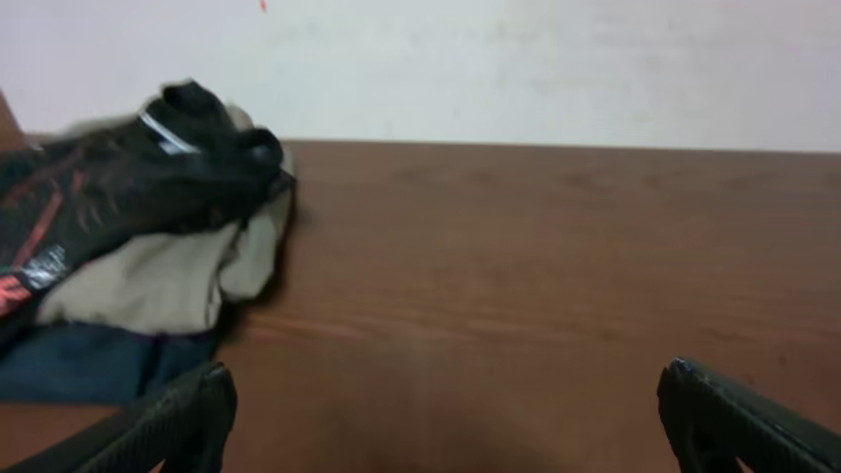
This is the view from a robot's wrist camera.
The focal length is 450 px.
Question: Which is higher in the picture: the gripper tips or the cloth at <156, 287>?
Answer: The cloth at <156, 287>

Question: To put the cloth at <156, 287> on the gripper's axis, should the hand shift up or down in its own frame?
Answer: Down

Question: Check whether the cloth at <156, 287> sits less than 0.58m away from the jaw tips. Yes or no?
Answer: Yes

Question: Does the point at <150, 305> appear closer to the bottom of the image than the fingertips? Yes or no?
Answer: No

